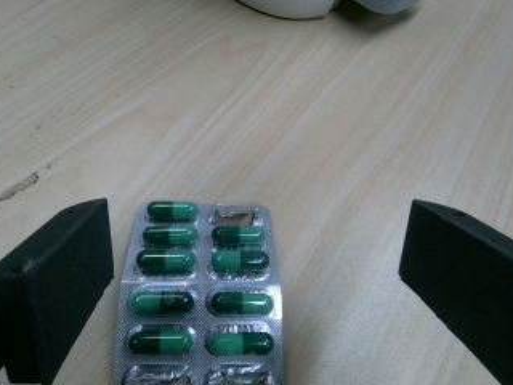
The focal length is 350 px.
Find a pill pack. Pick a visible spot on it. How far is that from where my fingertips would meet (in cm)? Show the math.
Where the fingertips would meet: pixel (255, 215), depth ~ 11.4 cm
Pill pack: pixel (201, 305), depth ~ 12.3 cm
Forward = object depth - fingertip depth = 12.3 - 11.4 = 0.9 cm
Right of the fingertips ~ -1.8 cm
Down from the fingertips ~ 3.2 cm
Straight-line distance = sqrt(forward**2 + right**2 + down**2) = sqrt(0.9**2 + (-1.8)**2 + 3.2**2) = 3.8 cm
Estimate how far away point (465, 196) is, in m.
0.167
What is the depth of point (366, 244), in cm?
15.1
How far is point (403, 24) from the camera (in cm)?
23.4
